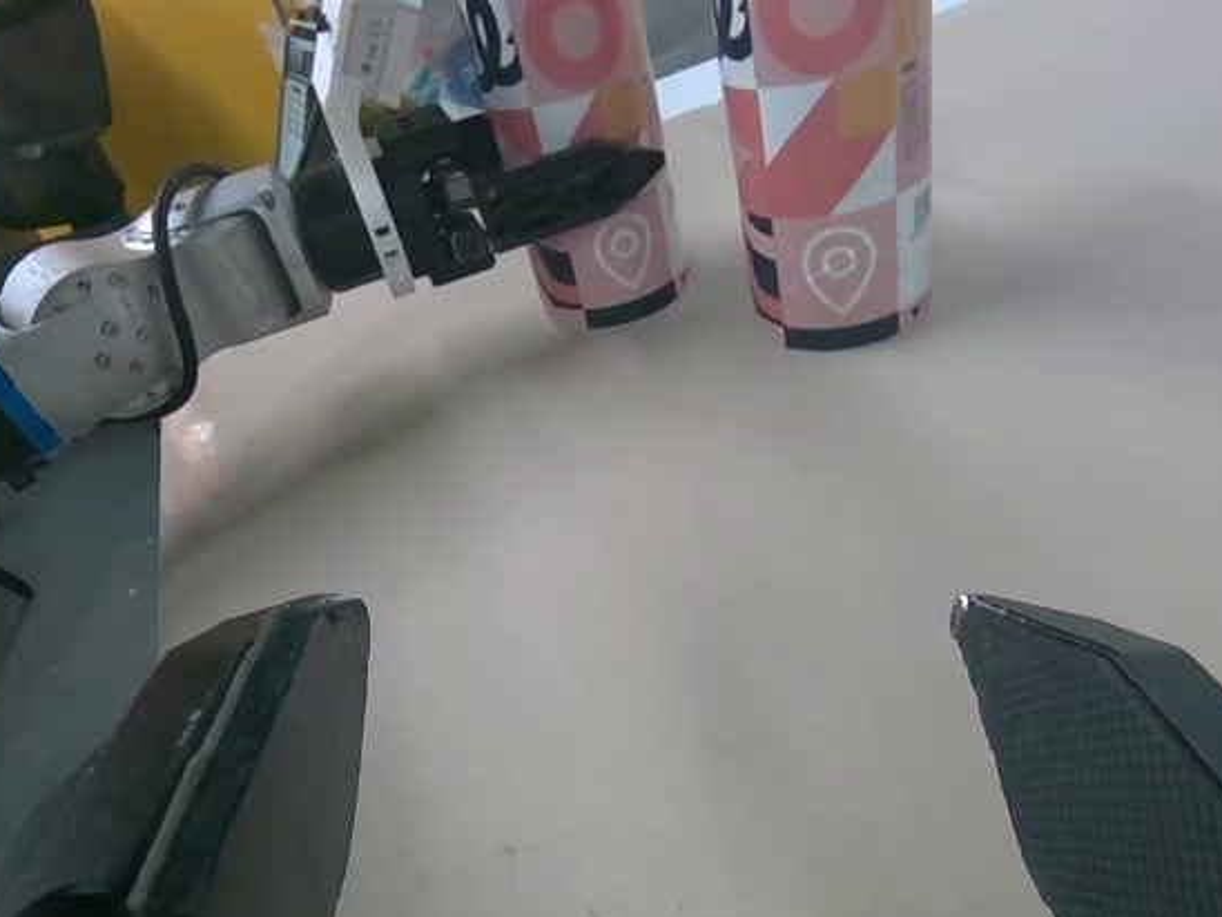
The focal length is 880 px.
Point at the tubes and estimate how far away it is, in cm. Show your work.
Location: (821, 177)
Opposite edges: (736, 175), (928, 175)
Span in the image = 928 - 736 = 192 px
Actual span ≈ 6.0 cm
Depth = focal length * actual span / span in the image = 880 * 6.0 / 192 = 27.5 cm
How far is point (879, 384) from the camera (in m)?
0.285
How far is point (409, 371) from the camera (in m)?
0.383
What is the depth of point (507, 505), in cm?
29.1
